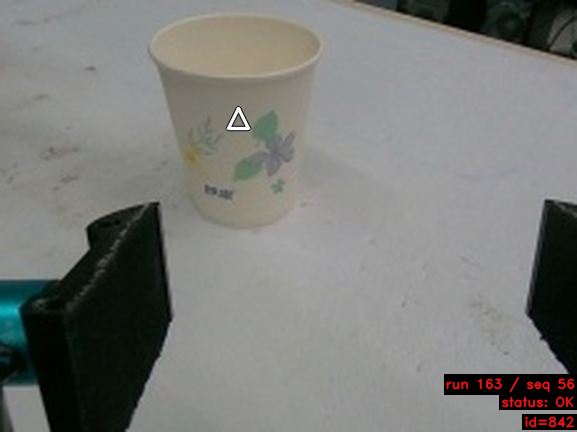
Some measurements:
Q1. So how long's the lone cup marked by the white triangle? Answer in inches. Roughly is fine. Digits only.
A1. 4

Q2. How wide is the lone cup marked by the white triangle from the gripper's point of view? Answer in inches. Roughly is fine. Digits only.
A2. 2

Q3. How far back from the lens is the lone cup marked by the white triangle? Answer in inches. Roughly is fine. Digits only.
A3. 9

